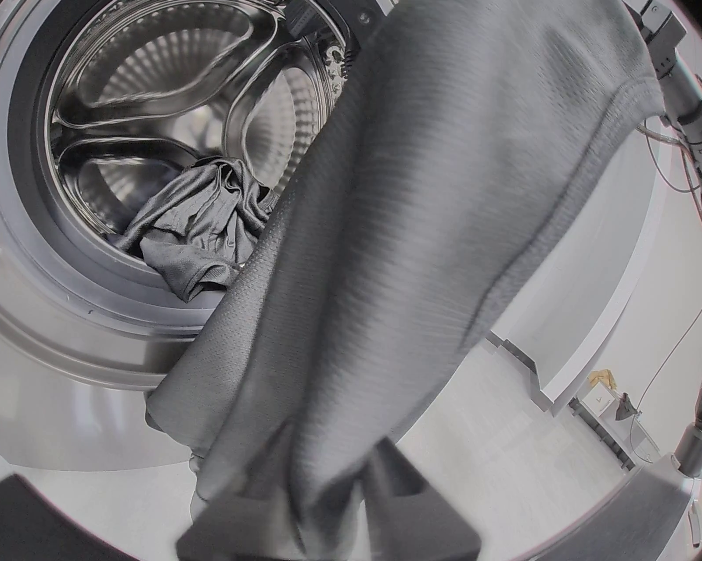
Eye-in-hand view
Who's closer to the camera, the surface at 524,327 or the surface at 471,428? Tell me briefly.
Should be the surface at 471,428.
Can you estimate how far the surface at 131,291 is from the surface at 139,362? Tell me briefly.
Looks like 6.4cm.
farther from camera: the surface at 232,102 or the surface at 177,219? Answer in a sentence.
The surface at 232,102 is the more distant one.
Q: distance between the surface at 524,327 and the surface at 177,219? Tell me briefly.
268.1cm or so.
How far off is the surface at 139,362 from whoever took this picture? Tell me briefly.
Close to 13.5cm.
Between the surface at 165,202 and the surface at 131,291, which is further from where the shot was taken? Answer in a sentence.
It's the surface at 165,202.
